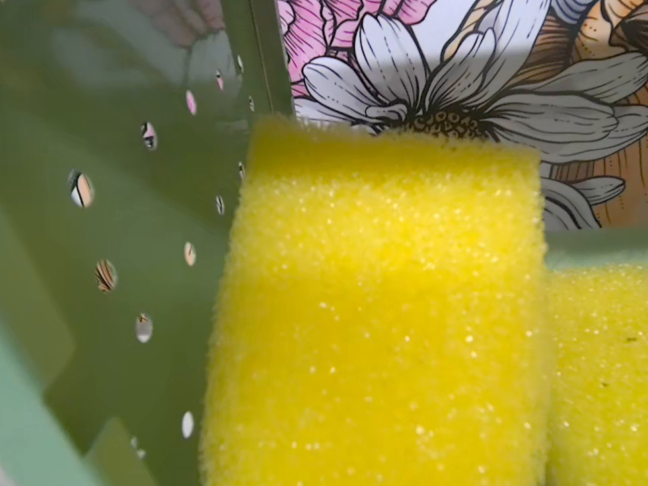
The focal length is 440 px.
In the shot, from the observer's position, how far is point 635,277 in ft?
0.544

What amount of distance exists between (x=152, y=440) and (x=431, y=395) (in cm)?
6.2

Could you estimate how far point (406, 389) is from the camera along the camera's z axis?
0.261 feet

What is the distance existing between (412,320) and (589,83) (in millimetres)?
314

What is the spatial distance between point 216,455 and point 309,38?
0.308 meters

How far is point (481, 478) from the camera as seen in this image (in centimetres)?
7.2

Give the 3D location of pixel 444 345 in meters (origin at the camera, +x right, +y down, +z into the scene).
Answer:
(0.024, 0.019, 0.083)

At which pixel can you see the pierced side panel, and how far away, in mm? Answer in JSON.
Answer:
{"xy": [133, 166], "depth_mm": 104}

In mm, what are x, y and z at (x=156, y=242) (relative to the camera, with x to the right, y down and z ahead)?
(-38, 1, 110)

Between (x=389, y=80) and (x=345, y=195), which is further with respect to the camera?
(x=389, y=80)

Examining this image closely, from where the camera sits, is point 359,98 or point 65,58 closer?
point 65,58

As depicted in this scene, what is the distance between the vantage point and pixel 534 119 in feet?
1.093

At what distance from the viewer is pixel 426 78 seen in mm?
334

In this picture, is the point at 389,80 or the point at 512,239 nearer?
the point at 512,239

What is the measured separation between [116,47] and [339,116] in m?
0.266

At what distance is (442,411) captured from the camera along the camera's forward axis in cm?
7.7

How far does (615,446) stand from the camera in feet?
0.354

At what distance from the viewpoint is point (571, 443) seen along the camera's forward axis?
0.364 feet
